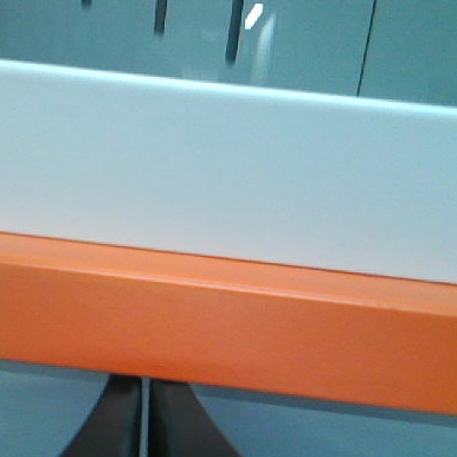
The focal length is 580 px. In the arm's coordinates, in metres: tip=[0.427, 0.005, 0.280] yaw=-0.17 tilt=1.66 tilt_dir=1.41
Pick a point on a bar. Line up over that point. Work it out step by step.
Bar: at (146, 313)
Going straight down, the gripper lands at: (148, 411)
Offset right in the picture ~ -0.002 m
Offset up in the picture ~ -0.004 m
Picture right, in the arm's axes = (cos(yaw), sin(yaw)) = (cos(-0.17), sin(-0.17)) = (0.986, -0.169)
Picture up, in the arm's axes = (-sin(yaw), cos(yaw)) = (0.169, 0.986)
Move = offset right * picture right + offset up * picture up = -0.002 * (0.986, -0.169) + (-0.004) * (0.169, 0.986) = (-0.003, -0.004) m
New position = tip + move = (0.427, 0.005) + (-0.003, -0.004) = (0.424, 0.001) m
Length of the move = sqrt((-0.003)**2 + (-0.004)**2) = 0.005 m
Lined up already (within 0.02 m)? 0.005 < 0.02, so yes
